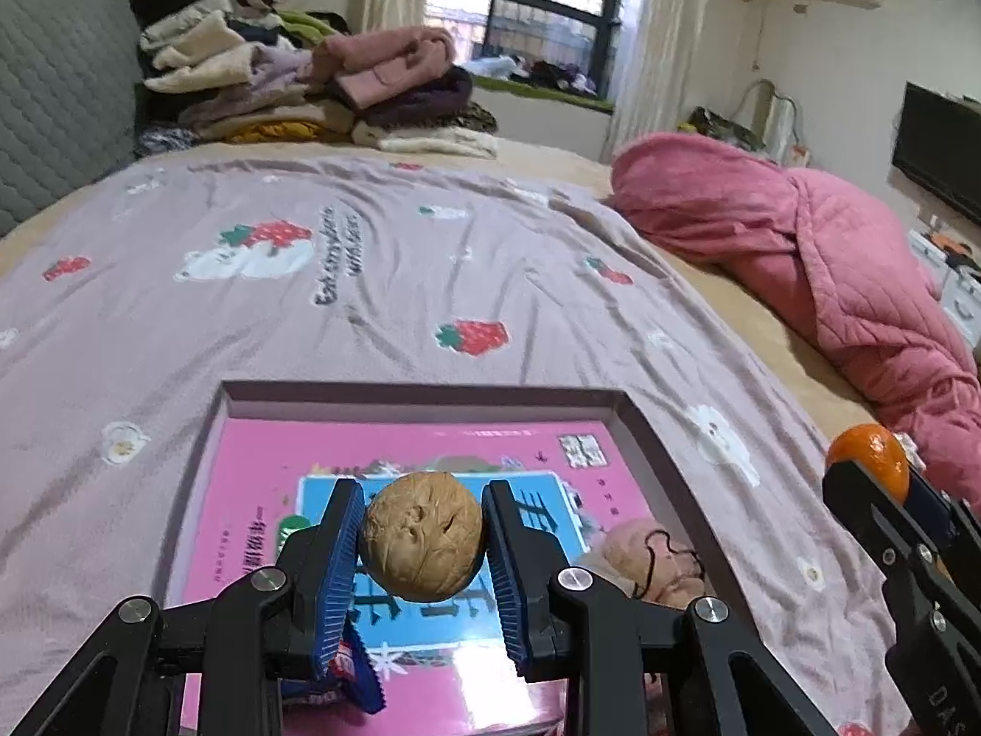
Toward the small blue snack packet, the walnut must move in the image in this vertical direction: down.
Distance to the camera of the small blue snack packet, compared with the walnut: farther.
